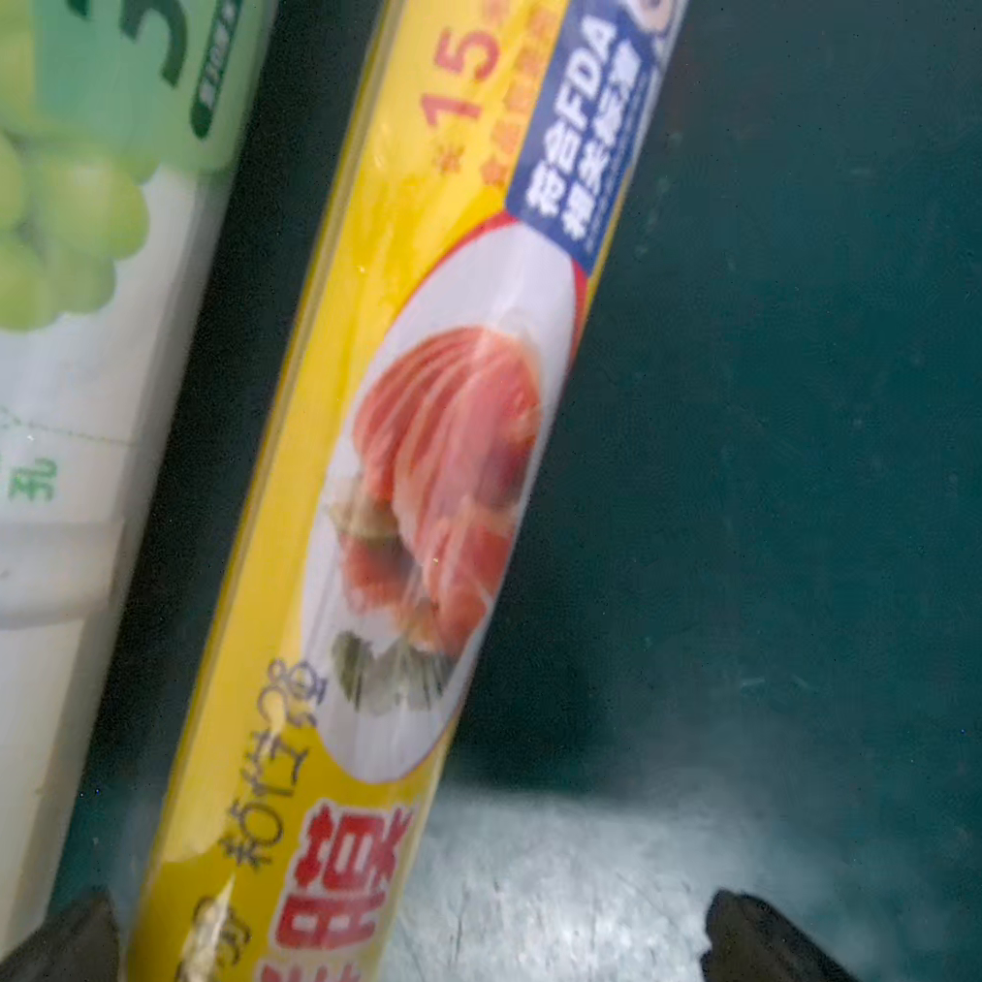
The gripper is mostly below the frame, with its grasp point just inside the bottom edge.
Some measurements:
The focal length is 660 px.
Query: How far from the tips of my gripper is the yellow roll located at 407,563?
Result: About 5.4 centimetres
